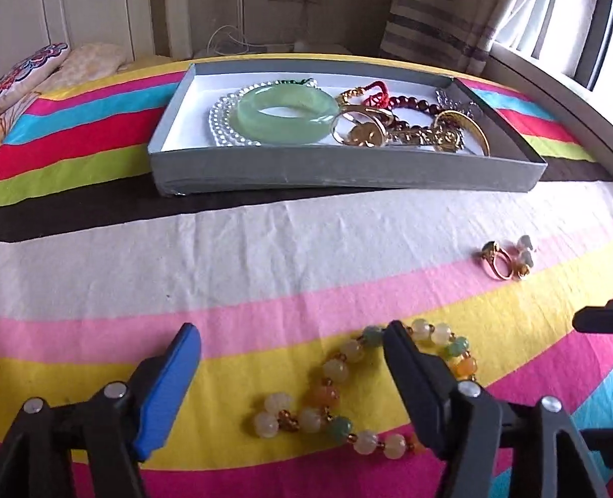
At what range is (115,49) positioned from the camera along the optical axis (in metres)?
0.701

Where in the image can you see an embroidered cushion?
[19,87]

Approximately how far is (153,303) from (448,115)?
256mm

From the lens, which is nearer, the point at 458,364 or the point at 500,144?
the point at 458,364

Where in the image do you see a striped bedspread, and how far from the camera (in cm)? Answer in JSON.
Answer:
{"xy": [102, 271], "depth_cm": 13.7}

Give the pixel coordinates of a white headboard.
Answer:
(42, 3)

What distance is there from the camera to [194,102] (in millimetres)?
246

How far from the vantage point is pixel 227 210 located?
169 millimetres

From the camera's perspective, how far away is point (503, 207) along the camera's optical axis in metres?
0.197

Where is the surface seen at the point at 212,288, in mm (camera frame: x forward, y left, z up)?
(137, 43, -18)

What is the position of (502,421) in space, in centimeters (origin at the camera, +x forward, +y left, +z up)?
(6.3, -5.4, -4.7)

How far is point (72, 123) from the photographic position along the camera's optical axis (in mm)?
237

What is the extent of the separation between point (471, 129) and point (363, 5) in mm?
953

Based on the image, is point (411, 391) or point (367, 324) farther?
point (367, 324)

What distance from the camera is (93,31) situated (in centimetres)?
65.0

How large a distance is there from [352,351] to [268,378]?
0.119ft

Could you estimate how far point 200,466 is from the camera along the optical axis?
89 mm

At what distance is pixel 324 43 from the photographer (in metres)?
0.914

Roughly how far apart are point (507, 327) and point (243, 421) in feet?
0.445

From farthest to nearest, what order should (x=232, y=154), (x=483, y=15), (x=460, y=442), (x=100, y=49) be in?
(x=100, y=49), (x=483, y=15), (x=232, y=154), (x=460, y=442)
